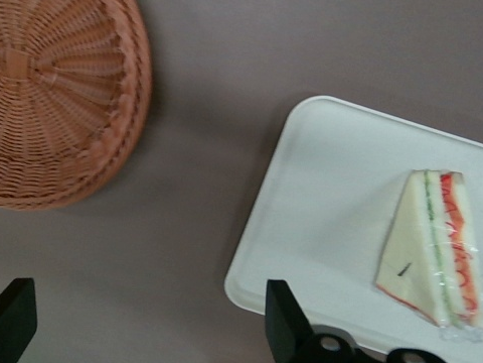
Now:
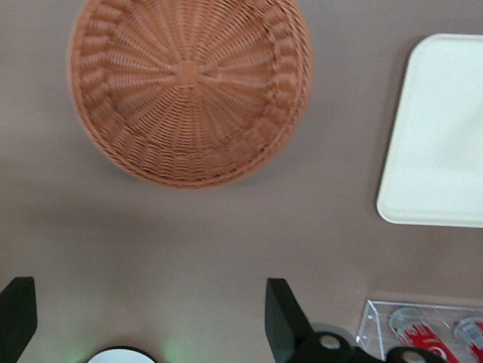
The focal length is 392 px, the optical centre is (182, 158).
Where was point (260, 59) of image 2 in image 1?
[104, 70]
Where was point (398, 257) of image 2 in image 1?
[245, 347]
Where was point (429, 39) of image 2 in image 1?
[317, 100]
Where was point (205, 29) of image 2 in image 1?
[45, 16]
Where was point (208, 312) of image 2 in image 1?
hidden
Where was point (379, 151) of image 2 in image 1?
[240, 219]
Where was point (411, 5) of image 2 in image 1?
[301, 50]
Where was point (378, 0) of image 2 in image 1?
[263, 34]
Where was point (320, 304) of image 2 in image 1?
out of view
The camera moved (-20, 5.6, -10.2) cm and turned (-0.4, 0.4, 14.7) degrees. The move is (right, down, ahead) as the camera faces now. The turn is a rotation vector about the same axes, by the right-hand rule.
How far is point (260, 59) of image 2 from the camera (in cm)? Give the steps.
In image 1: (104, 70)
Lens distortion: small
Without the rotation = (104, 70) rotated by (0.4, -0.4, -14.7) degrees = (81, 90)
Disparity in x = 81 - 260 = -179 px
Pixels from centre = 81 - 182 = -101 px
Depth = (focal length * move right - pixels from centre * move ahead) / disparity = (392 * (-20) - (-101) * (-10.2)) / (-179) = (-7840 - 1030.2) / (-179) = -8870.2 / (-179) = 49.6 cm
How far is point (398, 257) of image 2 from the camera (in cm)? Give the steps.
In image 1: (245, 347)
Lens distortion: small
Without the rotation = (245, 347) rotated by (0.4, -0.4, -14.7) degrees = (287, 322)
Disparity in x = 287 - 398 = -111 px
Pixels from centre = 287 - 182 = 105 px
Depth = (focal length * move right - pixels from centre * move ahead) / disparity = (392 * (-20) - 105 * (-10.2)) / (-111) = (-7840 - (-1071)) / (-111) = -6769 / (-111) = 61.0 cm
